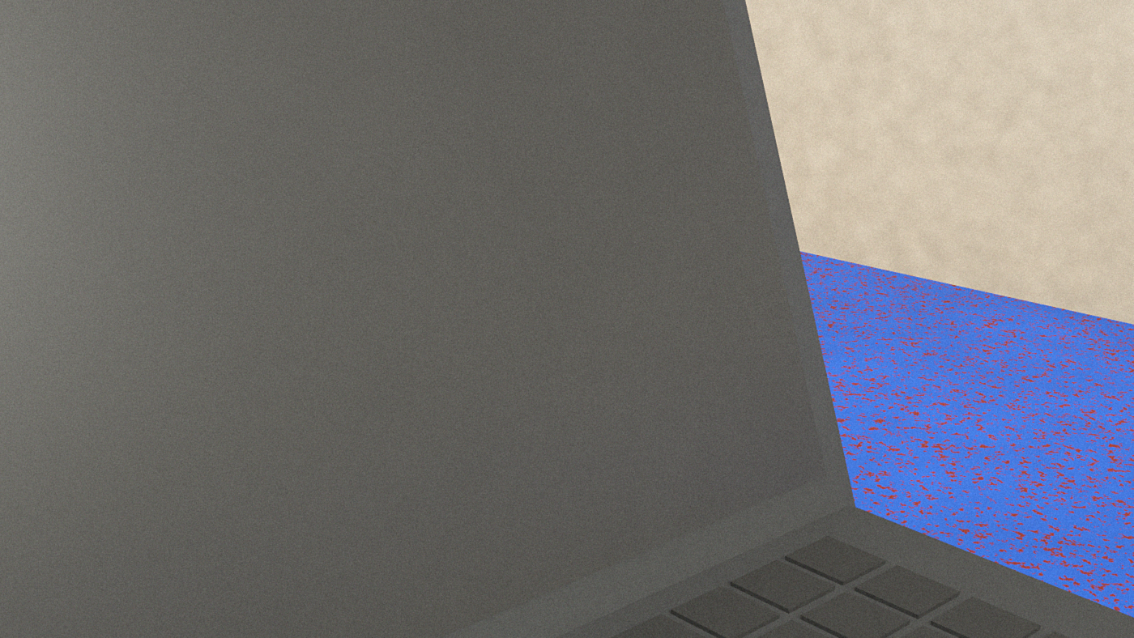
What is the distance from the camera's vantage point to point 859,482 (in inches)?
15.41

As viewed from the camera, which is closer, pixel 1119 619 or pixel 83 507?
pixel 83 507

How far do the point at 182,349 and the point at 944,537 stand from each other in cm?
20.8

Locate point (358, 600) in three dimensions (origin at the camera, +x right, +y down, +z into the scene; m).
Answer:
(-0.037, 0.050, 0.253)

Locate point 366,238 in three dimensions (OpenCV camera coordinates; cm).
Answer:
(-3.7, -1.5, 26.4)

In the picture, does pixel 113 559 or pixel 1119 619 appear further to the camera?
pixel 1119 619

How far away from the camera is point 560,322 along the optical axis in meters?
0.293

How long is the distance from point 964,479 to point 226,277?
23.4 cm

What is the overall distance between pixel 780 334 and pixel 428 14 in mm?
117

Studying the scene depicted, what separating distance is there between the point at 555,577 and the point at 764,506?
0.066 m

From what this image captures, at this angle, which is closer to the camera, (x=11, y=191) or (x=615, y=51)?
(x=11, y=191)

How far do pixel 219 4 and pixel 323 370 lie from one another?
67mm

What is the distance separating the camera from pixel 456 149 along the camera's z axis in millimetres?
280

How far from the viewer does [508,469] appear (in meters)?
0.279

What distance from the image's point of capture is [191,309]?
239 mm

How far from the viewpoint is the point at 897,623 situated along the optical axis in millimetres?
290

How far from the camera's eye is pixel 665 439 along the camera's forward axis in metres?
0.308

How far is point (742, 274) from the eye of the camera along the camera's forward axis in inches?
13.06

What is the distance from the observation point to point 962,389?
467mm

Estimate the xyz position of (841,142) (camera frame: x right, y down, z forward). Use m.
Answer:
(0.632, -0.405, 3.245)

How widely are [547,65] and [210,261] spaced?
0.092 metres
